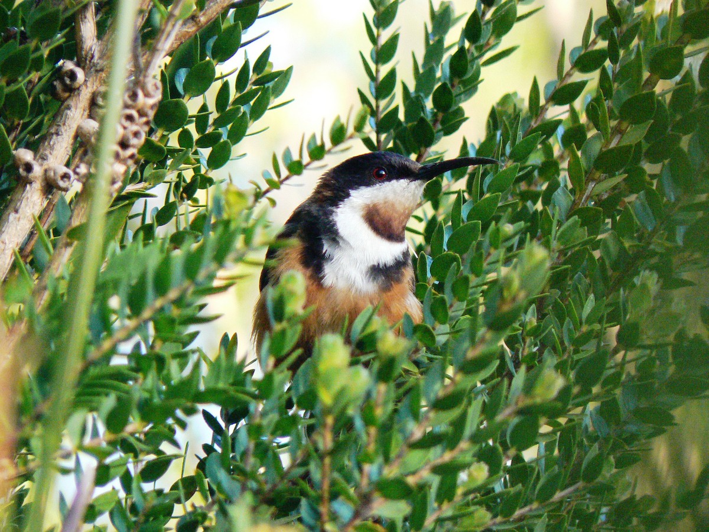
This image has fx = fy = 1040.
Q: How much is the width of the bird, in mm? Tell me briefly.
A: That'd be about 43 millimeters.
Q: Tell me the distance from the viewpoint to the bird. [mm] Tell me briefly.
A: The depth is 286 millimeters.
